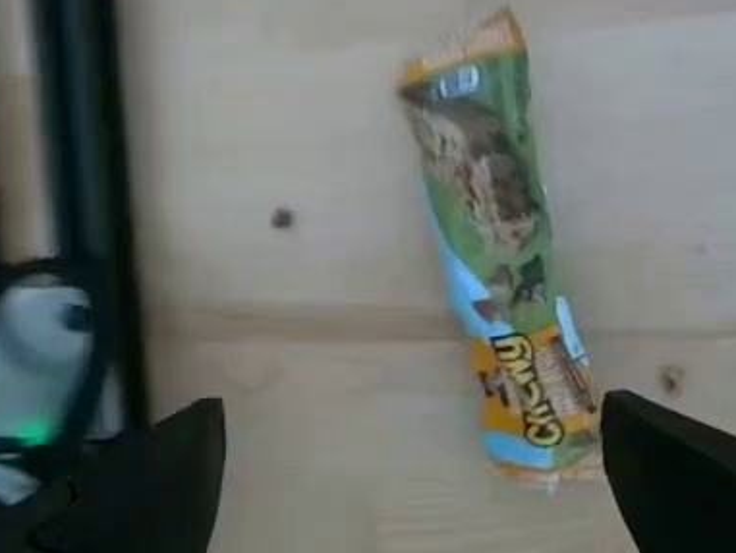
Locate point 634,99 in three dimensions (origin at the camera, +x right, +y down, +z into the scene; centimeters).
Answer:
(7.8, -5.2, 18.7)

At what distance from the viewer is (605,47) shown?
0.187 m

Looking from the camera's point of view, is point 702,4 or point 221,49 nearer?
point 702,4

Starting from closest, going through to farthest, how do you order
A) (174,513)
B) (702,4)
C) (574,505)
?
(174,513)
(702,4)
(574,505)

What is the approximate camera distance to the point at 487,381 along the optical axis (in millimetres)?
188

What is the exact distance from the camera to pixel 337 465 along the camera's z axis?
21.5cm

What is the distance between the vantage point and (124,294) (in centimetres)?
20.7

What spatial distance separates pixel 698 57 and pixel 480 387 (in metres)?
0.116

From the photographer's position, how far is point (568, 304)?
0.196 metres

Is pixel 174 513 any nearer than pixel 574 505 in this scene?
Yes

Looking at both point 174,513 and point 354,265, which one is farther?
point 354,265

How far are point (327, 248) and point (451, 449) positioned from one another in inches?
3.09

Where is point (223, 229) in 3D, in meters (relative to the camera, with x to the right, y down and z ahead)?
(-0.049, -0.016, 0.212)

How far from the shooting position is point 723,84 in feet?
0.601

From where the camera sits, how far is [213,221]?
8.35 inches

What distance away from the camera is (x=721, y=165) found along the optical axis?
0.185 meters

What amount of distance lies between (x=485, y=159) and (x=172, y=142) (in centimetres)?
10.6

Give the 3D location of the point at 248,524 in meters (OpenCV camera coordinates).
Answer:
(-0.044, 0.090, 0.223)

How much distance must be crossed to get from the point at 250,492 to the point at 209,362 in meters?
0.049

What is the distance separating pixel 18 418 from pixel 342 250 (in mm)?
121

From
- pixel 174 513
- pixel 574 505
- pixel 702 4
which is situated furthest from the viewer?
pixel 574 505

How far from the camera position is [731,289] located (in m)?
0.189

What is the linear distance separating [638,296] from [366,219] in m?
0.088
